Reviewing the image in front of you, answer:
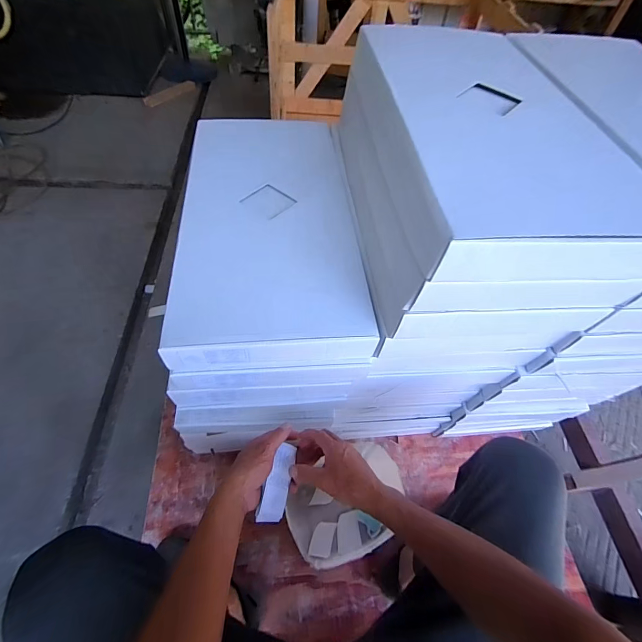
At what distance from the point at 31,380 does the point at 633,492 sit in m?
2.112

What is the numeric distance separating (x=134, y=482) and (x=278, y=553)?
51.8cm

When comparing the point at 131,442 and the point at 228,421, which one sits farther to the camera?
the point at 131,442

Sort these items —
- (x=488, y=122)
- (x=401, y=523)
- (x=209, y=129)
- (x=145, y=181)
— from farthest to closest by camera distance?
(x=145, y=181) > (x=209, y=129) > (x=488, y=122) > (x=401, y=523)

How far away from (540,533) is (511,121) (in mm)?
674

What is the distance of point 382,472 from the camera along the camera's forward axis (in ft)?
2.470

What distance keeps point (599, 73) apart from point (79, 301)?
1753mm

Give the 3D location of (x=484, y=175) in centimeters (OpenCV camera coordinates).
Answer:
(33.5, -29.8, 70.2)

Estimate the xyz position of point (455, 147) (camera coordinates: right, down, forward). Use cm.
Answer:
(28.4, -36.5, 72.1)

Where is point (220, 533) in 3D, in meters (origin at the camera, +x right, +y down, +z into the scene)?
(-0.121, 0.255, 0.411)

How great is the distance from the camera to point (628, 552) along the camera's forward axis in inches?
36.45

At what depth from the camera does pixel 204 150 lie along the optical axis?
77.9 cm

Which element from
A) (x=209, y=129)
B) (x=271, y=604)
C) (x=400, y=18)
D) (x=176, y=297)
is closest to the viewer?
(x=176, y=297)

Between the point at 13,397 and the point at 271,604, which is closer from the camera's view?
the point at 271,604

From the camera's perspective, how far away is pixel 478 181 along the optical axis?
71.7cm

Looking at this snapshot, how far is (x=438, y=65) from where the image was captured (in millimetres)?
696

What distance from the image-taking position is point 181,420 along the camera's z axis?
668 millimetres

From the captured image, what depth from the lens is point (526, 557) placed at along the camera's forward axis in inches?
17.36

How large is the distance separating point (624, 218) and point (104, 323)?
1514 mm

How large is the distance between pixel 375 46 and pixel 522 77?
0.294 meters

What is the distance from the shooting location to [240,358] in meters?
0.512

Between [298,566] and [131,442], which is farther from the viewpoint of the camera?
[131,442]

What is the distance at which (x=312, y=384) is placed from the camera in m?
0.613
